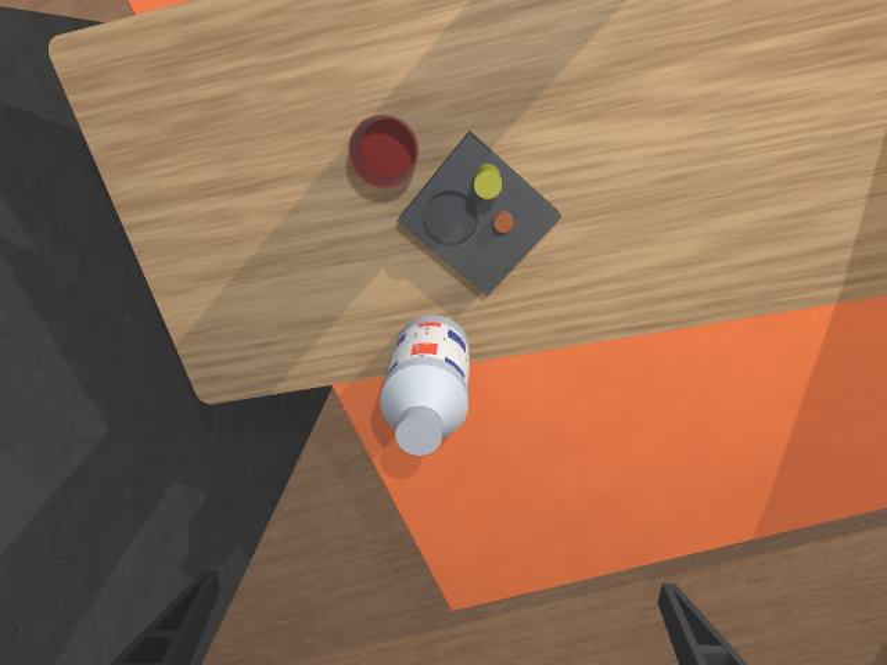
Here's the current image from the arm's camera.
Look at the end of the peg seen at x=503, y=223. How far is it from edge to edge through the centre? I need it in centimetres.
1.4
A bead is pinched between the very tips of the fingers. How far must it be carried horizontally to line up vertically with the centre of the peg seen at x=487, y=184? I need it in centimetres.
4.3
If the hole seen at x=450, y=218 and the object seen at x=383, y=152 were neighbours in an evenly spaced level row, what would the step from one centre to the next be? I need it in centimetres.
6.6
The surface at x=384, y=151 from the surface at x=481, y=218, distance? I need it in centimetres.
8.7
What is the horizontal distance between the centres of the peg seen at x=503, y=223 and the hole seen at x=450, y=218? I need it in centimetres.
3.9
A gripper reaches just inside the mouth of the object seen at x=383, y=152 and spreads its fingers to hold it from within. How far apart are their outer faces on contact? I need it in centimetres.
4.6
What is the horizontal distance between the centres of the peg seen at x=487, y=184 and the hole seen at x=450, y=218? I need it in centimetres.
4.0
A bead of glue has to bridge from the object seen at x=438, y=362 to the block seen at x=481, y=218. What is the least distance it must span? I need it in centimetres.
4.0
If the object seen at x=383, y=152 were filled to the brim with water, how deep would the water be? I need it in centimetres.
3.1
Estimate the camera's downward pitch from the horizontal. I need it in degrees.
66
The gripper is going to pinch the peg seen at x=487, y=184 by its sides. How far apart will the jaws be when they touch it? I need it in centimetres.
1.8
